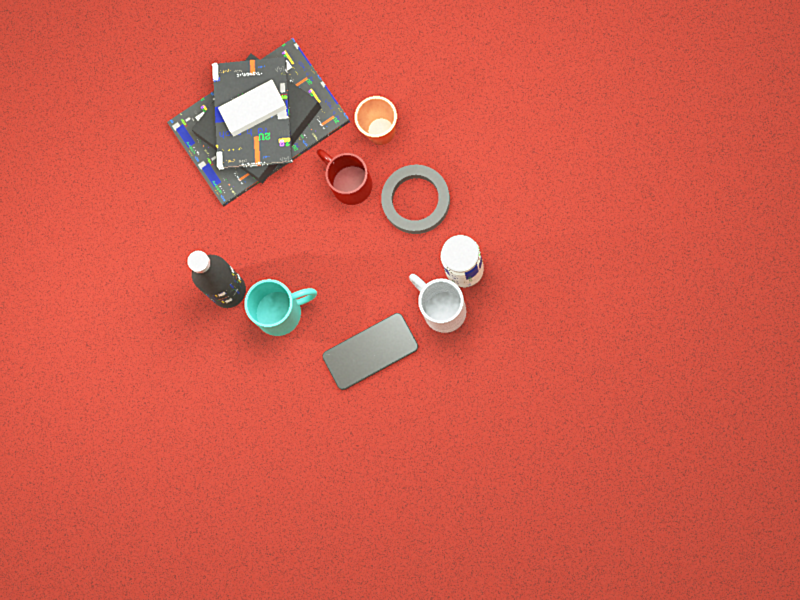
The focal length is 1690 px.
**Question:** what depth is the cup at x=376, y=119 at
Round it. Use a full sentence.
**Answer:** The camera is separated from the cup at x=376, y=119 by 2.8 metres.

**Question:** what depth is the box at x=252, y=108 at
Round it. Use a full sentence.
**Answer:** The photo places the box at x=252, y=108 at a depth of 2.7 metres.

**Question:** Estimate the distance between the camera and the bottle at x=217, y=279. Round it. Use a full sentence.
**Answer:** Along the camera's viewing axis, the bottle at x=217, y=279 is 2.6 metres out.

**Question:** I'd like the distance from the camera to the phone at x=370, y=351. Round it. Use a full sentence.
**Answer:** The camera sees the phone at x=370, y=351 at a depth of 2.7 metres.

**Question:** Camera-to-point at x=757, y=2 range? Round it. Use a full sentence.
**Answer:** The point at x=757, y=2 appears at a camera distance of 2.8 metres.

